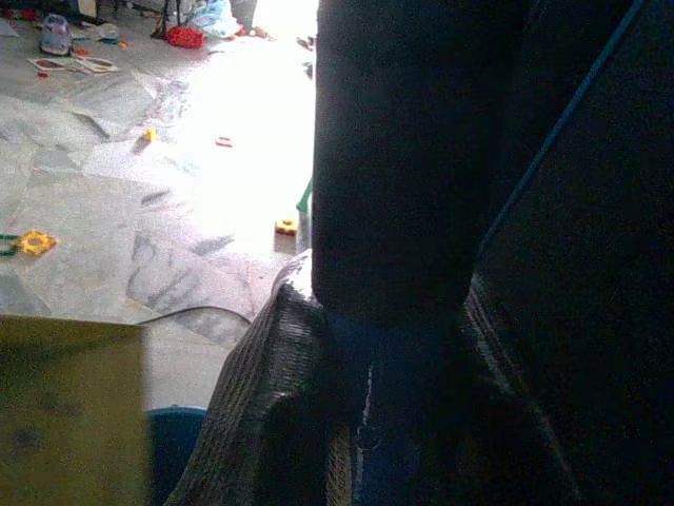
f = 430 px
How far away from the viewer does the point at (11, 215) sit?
about 1118 mm
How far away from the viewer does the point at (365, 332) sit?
about 64 mm
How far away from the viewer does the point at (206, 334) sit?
about 1024 mm
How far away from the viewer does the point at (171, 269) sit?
about 1153 mm
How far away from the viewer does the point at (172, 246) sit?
about 1221 mm
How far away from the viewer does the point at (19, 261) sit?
about 1018 mm
